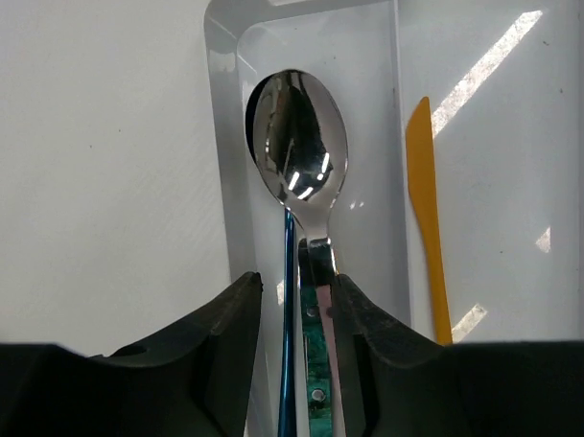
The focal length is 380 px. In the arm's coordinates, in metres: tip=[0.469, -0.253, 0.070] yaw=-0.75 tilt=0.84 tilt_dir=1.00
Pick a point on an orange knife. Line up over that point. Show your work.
Orange knife: pixel (418, 134)
Going straight down, the gripper lands at: (308, 265)
Offset right in the image ≈ 0.050 m
Offset up in the image ≈ 0.060 m
Image right, in the arm's axes = (cos(yaw), sin(yaw)) = (cos(-0.75), sin(-0.75)) = (0.732, -0.682)
Image up, in the arm's axes = (-sin(yaw), cos(yaw)) = (0.682, 0.732)
Move = offset right × image right + offset up × image up = 0.050 × (0.732, -0.682) + 0.060 × (0.682, 0.732) = (0.078, 0.010) m
Goal = tip + move = (0.469, -0.253) + (0.078, 0.010) = (0.547, -0.243) m
Length of the move = √(0.078² + 0.010²) = 0.079 m
Lined up before moving (within 0.02 m)? 0.079 ≥ 0.02, so no
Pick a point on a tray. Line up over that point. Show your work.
Tray: pixel (495, 66)
Going straight down, the gripper lands at: (308, 265)
Offset right in the image ≈ 0.084 m
Offset up in the image ≈ 0.090 m
Image right, in the arm's axes = (cos(yaw), sin(yaw)) = (cos(-0.75), sin(-0.75)) = (0.732, -0.682)
Image up, in the arm's axes = (-sin(yaw), cos(yaw)) = (0.682, 0.732)
Move = offset right × image right + offset up × image up = 0.084 × (0.732, -0.682) + 0.090 × (0.682, 0.732) = (0.123, 0.009) m
Goal = tip + move = (0.469, -0.253) + (0.123, 0.009) = (0.592, -0.244) m
Length of the move = √(0.123² + 0.009²) = 0.123 m
Lined up before moving (within 0.02 m)? 0.123 ≥ 0.02, so no
